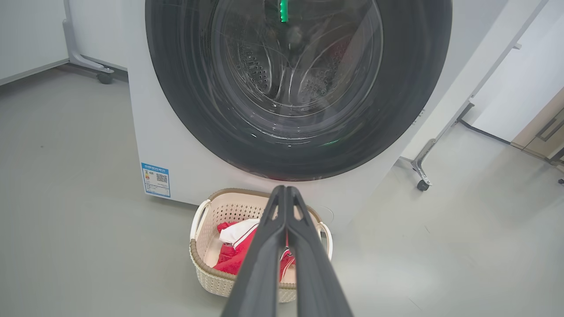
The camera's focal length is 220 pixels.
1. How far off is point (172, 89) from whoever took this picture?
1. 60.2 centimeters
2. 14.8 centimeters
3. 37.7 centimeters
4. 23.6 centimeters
3
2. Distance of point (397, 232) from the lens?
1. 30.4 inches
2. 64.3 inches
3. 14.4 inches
1
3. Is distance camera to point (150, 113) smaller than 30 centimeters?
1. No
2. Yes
1
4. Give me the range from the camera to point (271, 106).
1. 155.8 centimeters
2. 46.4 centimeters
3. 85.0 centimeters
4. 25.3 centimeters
2
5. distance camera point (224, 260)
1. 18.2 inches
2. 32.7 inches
1
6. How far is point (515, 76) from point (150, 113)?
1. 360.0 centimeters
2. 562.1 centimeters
1
